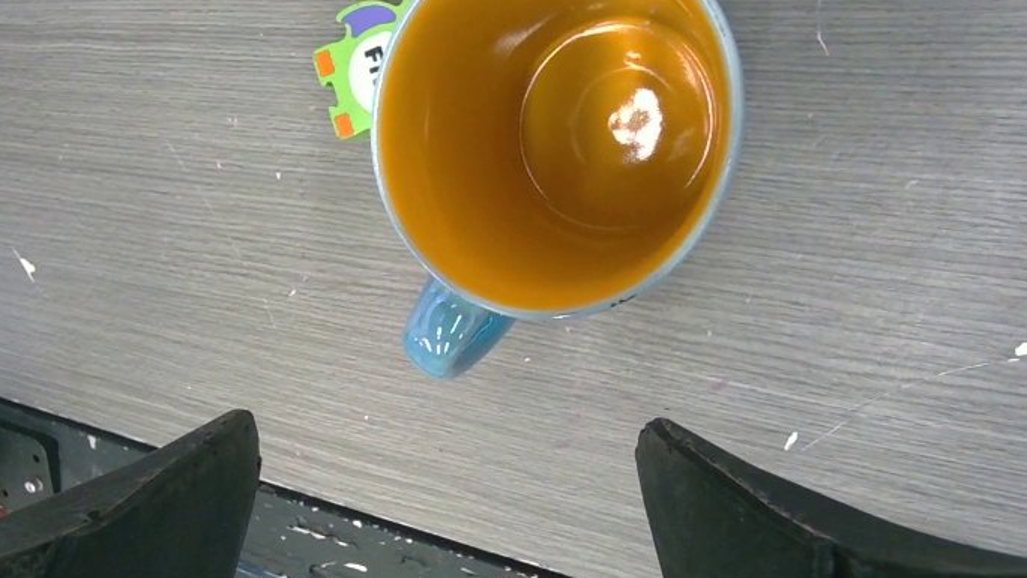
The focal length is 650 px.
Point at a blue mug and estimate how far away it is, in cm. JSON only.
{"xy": [562, 107], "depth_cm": 24.1}
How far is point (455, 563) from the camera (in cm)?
34.1
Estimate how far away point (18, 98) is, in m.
0.350
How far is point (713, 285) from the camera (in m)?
0.250
